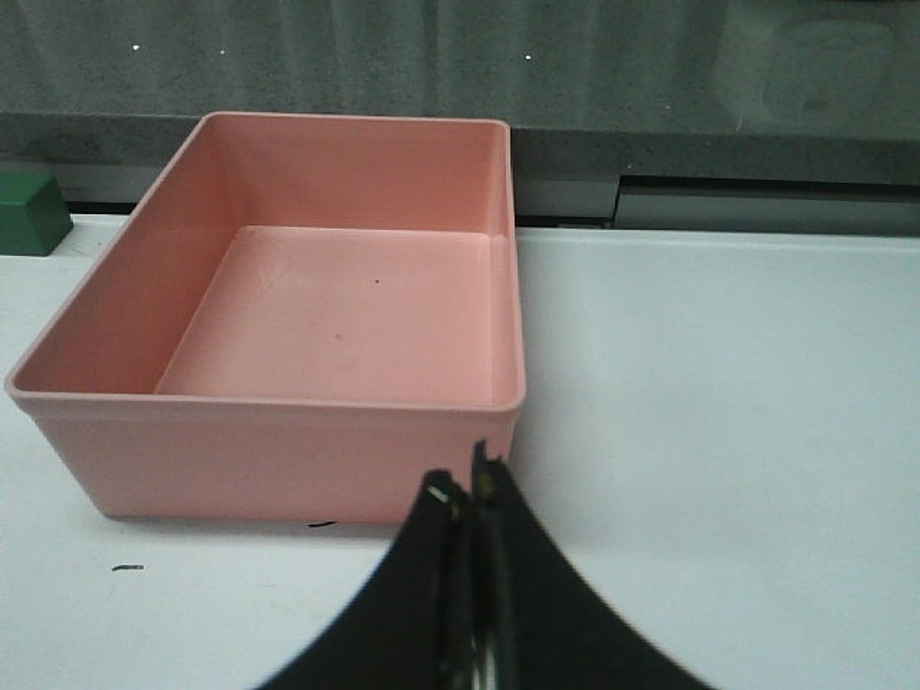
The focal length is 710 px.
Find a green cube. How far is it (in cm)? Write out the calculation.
Pixel: (36, 222)
Endpoints: (36, 173), (36, 255)
Span in the image = 255 − 173 = 82 px
Physical span ≈ 6.7 cm
Depth = focal length × physical span ÷ span in the image = 710 × 6.7 ÷ 82 = 58.0 cm
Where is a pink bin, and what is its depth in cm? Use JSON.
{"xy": [289, 341], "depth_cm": 49.8}
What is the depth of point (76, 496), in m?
0.397
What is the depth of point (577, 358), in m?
0.493
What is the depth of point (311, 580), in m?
0.360
